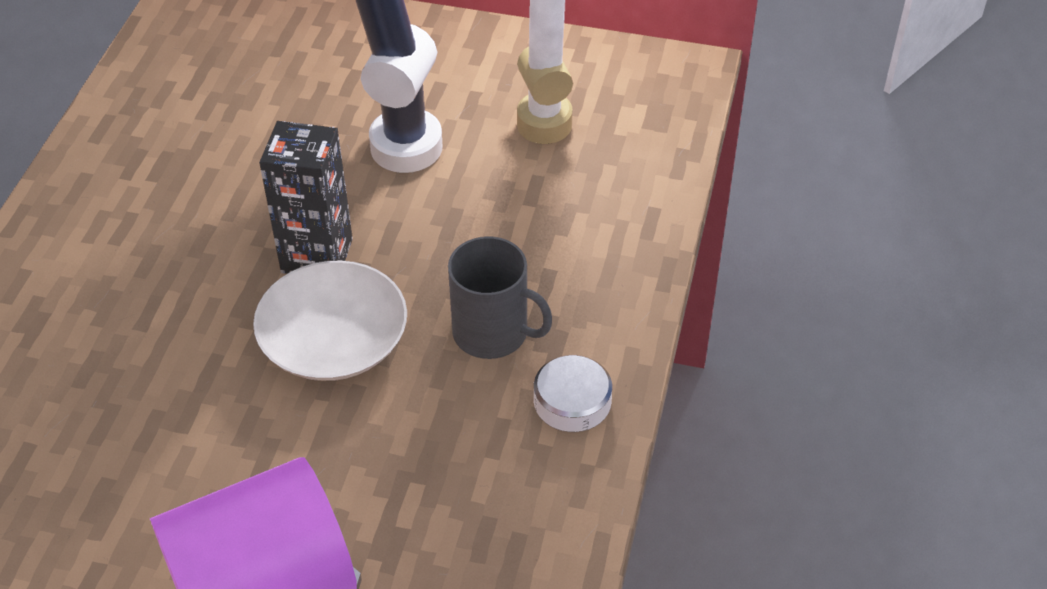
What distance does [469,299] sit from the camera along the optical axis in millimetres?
1570

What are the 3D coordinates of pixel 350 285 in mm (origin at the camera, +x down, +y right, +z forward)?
(-10, -200, 1687)

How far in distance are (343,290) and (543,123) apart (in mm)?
353

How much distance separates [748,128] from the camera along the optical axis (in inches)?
114.90

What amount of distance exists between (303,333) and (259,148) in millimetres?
322

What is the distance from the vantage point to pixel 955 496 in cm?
234.5

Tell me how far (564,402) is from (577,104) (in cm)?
51.7

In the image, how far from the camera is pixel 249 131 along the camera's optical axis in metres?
1.889

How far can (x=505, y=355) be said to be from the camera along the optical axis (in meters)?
1.642

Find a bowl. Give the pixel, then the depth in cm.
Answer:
(330, 320), 167.3 cm

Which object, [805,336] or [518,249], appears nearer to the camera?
[518,249]

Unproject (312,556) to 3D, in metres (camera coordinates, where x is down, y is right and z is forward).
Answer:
(0.153, -0.123, 0.848)

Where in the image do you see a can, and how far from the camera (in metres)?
(572, 393), 1.564 metres

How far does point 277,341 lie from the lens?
1.639m

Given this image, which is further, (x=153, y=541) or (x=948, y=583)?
(x=948, y=583)

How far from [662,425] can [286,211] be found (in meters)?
0.993

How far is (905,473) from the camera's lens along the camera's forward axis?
237.6cm

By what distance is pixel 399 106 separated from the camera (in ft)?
5.762

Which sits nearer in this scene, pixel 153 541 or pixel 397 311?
pixel 153 541
